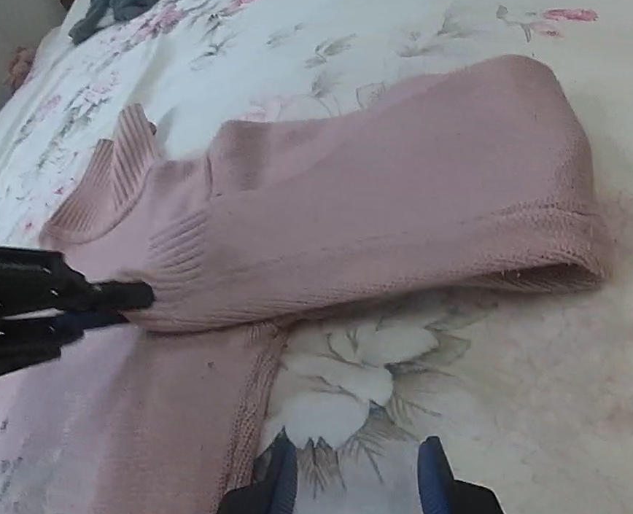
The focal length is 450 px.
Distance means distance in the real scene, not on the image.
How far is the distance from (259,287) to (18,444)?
0.253 m

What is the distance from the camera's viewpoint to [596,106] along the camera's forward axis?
0.667 ft

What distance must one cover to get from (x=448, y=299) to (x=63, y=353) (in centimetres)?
29.2

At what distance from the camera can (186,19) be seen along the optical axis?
0.688 m

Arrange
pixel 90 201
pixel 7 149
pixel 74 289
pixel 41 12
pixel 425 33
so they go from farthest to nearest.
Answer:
pixel 41 12
pixel 7 149
pixel 90 201
pixel 425 33
pixel 74 289

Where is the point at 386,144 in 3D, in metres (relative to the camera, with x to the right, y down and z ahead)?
(0.035, -0.059, 0.225)

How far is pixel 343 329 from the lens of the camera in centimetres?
19.7

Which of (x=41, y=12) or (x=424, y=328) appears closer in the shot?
(x=424, y=328)

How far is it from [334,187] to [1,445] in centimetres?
34.2

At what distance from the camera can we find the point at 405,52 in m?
0.308

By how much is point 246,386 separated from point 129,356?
0.350 feet

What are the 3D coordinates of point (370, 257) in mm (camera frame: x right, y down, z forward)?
(23, 0, 192)

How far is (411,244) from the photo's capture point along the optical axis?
18.2 cm

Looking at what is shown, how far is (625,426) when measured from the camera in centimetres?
11.9

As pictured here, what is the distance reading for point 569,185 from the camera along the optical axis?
0.155 m

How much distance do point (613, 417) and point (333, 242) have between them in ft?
0.460

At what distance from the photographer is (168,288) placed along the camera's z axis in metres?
0.255

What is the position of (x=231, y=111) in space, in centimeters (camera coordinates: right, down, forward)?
(-7.7, -13.2, 38.4)

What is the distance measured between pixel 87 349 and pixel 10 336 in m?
0.076

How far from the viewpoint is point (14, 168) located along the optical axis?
27.20 inches

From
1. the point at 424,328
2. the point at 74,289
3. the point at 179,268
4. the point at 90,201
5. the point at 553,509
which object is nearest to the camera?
the point at 553,509

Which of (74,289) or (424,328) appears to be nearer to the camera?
(424,328)

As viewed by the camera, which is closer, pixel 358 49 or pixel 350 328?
pixel 350 328
